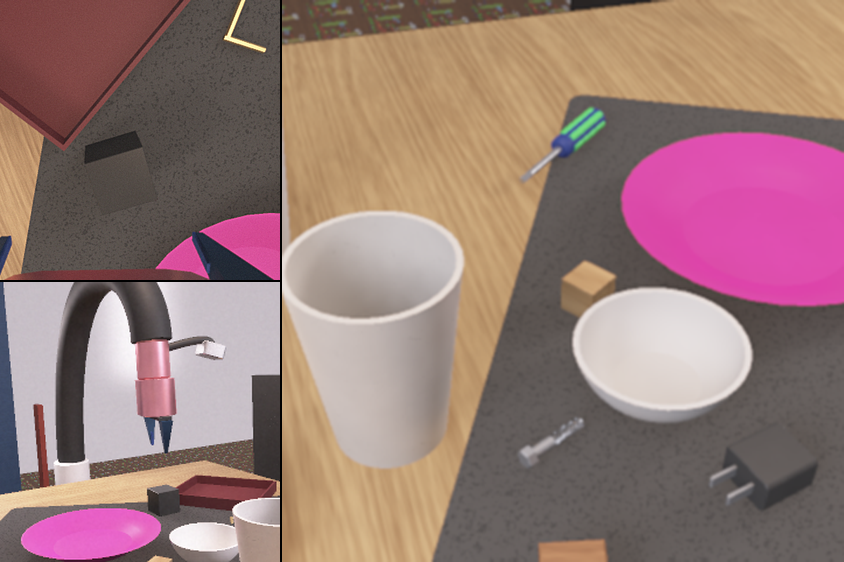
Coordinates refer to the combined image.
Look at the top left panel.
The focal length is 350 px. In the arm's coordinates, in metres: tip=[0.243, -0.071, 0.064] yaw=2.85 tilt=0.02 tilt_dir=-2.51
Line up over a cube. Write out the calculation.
Cube: pixel (119, 172)
Spot straight below the gripper: (98, 182)
Gap right in the image ≈ 0.015 m
Gap up in the image ≈ 0.007 m
Image right, in the arm's axes = (cos(yaw), sin(yaw)) = (cos(2.85), sin(2.85)) = (-0.958, 0.287)
Image up, in the arm's axes = (-sin(yaw), cos(yaw)) = (-0.287, -0.958)
Move = gap right × image right + gap up × image up = 0.015 × (-0.958, 0.287) + 0.007 × (-0.287, -0.958) = (-0.016, -0.002) m
New position = tip + move = (0.243, -0.071) + (-0.016, -0.002) = (0.227, -0.073) m
Length of the move = √((-0.016)² + (-0.002)²) = 0.016 m
Lined up before the move (within 0.02 m)? 0.016 < 0.02, so yes
